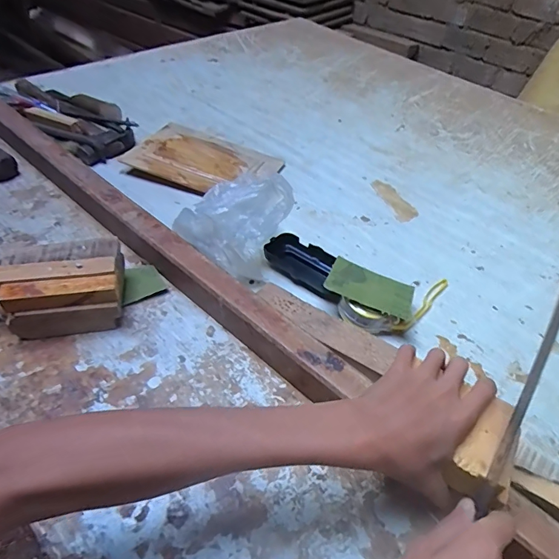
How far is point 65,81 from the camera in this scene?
0.996m

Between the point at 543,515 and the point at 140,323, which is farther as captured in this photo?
the point at 140,323

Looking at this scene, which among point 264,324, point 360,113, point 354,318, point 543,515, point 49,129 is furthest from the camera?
point 360,113

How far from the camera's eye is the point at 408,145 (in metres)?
0.821

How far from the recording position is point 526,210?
26.91 inches

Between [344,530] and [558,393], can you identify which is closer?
[344,530]

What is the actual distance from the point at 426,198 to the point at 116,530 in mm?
617

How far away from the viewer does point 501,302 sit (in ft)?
1.738

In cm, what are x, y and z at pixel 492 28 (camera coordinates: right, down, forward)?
(85.9, -100.7, 167.4)

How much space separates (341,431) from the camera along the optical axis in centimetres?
26.9

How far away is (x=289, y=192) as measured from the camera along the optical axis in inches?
20.20

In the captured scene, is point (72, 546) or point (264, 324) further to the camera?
point (264, 324)

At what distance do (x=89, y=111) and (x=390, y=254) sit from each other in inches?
23.34

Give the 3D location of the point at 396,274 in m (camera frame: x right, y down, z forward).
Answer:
(0.162, -0.006, 0.566)

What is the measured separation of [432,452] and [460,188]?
0.558 metres

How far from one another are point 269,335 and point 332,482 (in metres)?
0.146

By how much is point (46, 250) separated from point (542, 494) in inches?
20.78

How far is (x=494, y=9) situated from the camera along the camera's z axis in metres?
1.652

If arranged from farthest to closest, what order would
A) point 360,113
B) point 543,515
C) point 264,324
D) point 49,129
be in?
point 360,113 → point 49,129 → point 264,324 → point 543,515

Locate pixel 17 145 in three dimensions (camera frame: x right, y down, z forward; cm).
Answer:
(-42.0, -21.6, 72.6)

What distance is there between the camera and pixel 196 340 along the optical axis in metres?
0.470

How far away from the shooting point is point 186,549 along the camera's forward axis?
0.325 metres

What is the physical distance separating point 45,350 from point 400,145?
0.687 m
